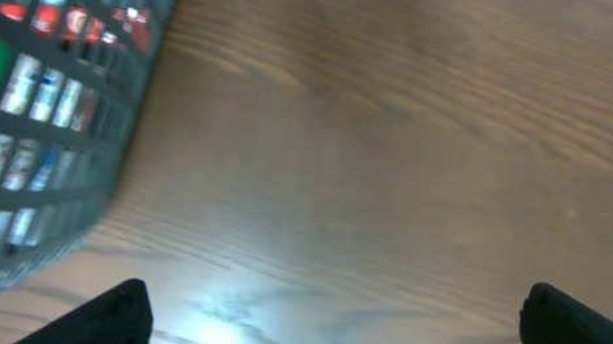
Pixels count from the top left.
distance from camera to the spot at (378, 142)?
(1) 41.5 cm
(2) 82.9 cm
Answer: 1
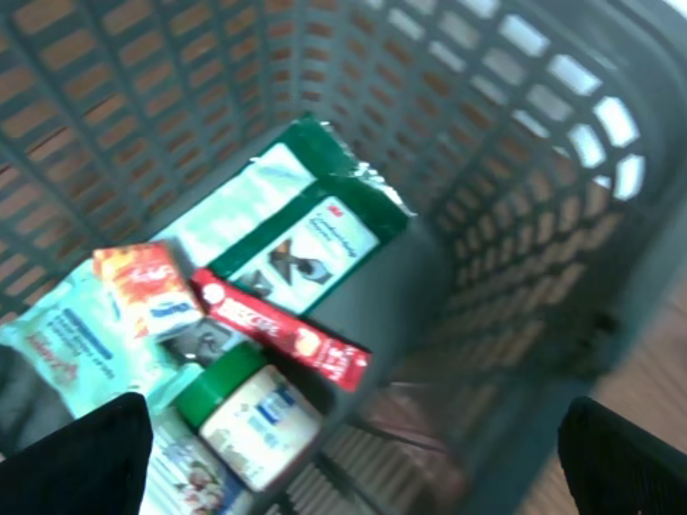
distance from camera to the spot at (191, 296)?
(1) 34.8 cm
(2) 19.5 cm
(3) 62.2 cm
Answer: 1
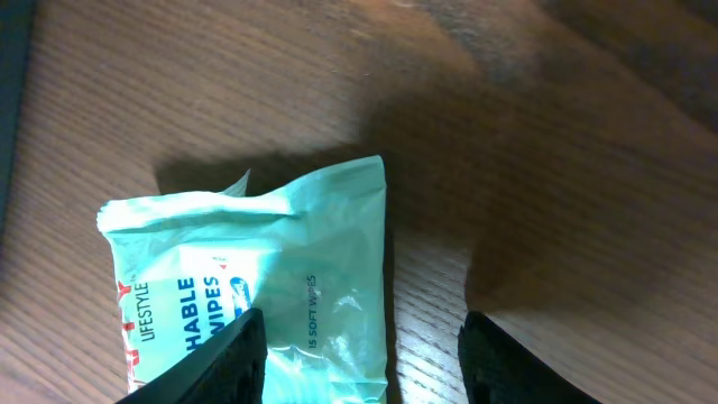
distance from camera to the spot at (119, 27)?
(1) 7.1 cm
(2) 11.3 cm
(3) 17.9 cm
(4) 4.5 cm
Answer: 2
